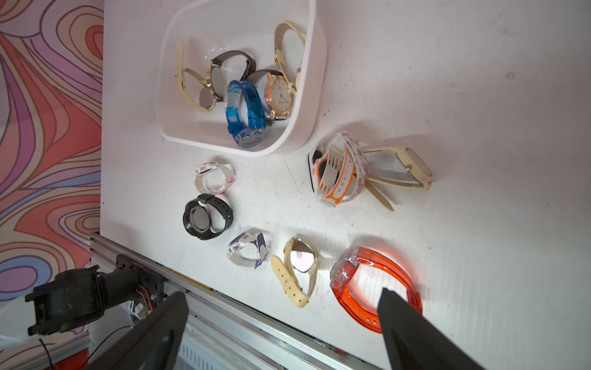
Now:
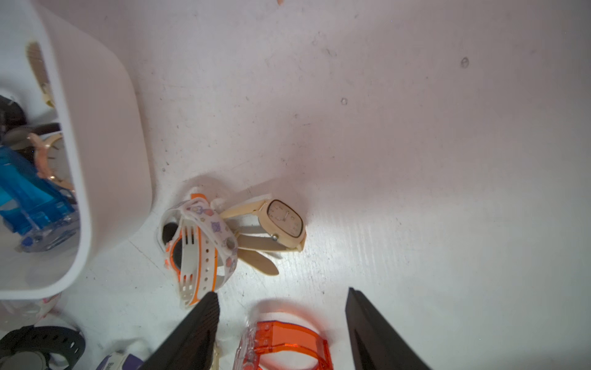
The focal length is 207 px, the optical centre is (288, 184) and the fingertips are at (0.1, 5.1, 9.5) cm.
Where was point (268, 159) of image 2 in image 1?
[413, 118]
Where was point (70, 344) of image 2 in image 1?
[228, 215]
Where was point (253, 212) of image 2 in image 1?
[393, 149]
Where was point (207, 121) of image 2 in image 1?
[369, 83]
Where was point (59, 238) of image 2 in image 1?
[252, 143]
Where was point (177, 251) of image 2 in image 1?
[322, 165]
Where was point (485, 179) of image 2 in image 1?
out of view
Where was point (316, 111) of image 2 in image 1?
[475, 82]
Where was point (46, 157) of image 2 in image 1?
[270, 88]
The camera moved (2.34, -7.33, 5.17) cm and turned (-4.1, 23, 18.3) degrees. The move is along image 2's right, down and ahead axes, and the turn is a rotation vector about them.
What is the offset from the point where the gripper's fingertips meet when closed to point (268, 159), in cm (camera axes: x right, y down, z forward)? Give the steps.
Match in image 1: (413, 118)
Lens distortion: small
With the camera's turn undone = (413, 118) rotated by (4.1, -23, -18.3) degrees = (295, 90)
Parallax in y = 90 - 159 = -69 px
Pixels from centre = 90 - 184 = -94 px
Depth = (focal length * move down - pixels from centre * move ahead) / parallax = (207 * (-7.33) - (-94) * 5.17) / (-69) = (-1517.31 - (-485.98)) / (-69) = -1031.33 / (-69) = 14.9 cm
Right of the camera = (x - centre x) * depth / focal length = (268 - 288) * 14.9 / 207 = -1.4 cm
Down from the camera = (y - centre y) * depth / focal length = (159 - 184) * 14.9 / 207 = -1.8 cm
From the fingertips = (right, down, depth) - fingertips = (-1.4, -1.8, 14.9) - (0.1, 5.1, 9.5) = (-1.5, -6.9, 5.4) cm
Between the fingers? no
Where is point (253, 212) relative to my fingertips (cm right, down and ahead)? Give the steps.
Match in image 1: (393, 149)
Lens distortion: small
With the camera's turn undone = (393, 149) rotated by (4.1, -23, -18.3) degrees = (288, 121)
Parallax in y = 121 - 212 = -91 px
Pixels from centre = 121 - 184 = -63 px
Depth = (focal length * move down - pixels from centre * move ahead) / parallax = (207 * (-7.33) - (-63) * 5.17) / (-91) = (-1517.31 - (-325.71)) / (-91) = -1191.6 / (-91) = 13.1 cm
Right of the camera ~ -2.2 cm
Down from the camera ~ 1.6 cm
From the fingertips = (right, down, depth) - fingertips = (-2.2, 1.6, 13.1) - (0.1, 5.1, 9.5) = (-2.3, -3.5, 3.6) cm
Between the fingers? no
